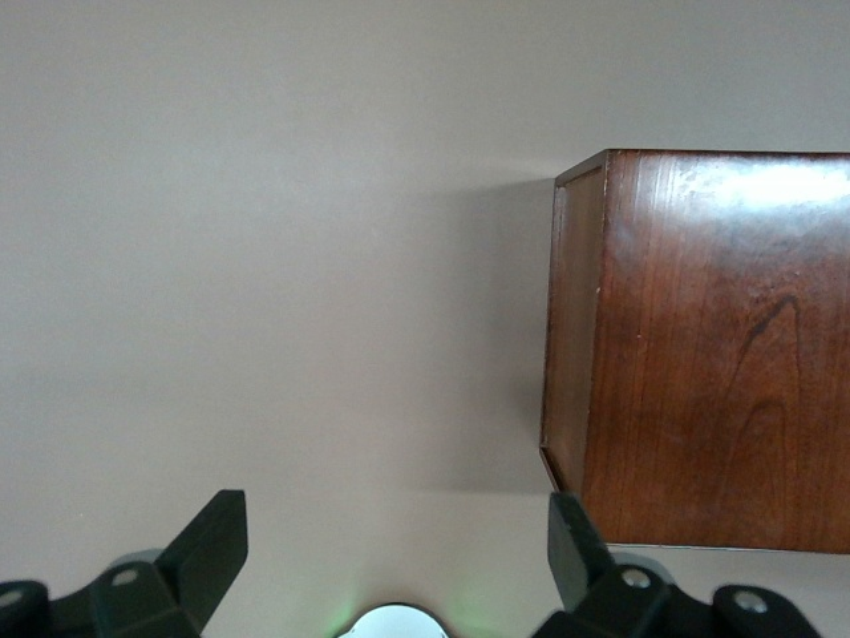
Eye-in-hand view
fingertip-to-wooden box near [697, 391] distance ... 14 in.
